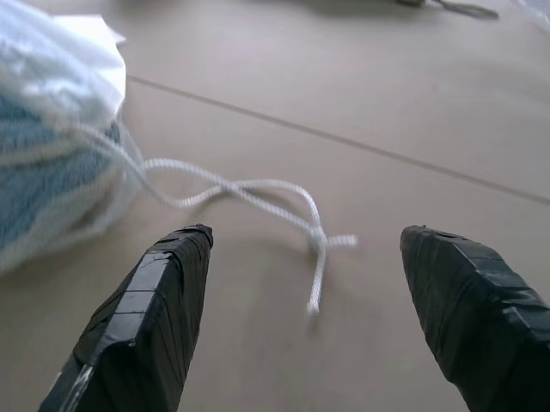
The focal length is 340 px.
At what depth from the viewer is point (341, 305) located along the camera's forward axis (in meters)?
0.124

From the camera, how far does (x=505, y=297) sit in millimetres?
60

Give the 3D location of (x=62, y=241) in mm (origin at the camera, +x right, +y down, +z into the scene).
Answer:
(-86, 14, 137)

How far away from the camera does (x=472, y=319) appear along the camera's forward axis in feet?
0.217

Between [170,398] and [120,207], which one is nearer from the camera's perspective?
[170,398]

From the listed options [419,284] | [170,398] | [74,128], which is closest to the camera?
[170,398]

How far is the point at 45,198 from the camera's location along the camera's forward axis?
0.130 meters

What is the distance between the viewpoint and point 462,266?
0.232ft

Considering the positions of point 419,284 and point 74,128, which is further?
point 74,128

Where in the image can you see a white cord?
(249, 193)

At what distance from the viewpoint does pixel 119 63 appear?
238 mm

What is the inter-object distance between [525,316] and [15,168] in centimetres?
15.1

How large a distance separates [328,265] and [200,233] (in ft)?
0.185

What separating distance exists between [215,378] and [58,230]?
0.292 feet

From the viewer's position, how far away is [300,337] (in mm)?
118

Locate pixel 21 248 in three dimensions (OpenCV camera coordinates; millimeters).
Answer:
(-98, 16, 131)

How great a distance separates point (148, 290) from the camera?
6.3cm

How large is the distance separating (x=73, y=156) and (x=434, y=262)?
0.429 ft
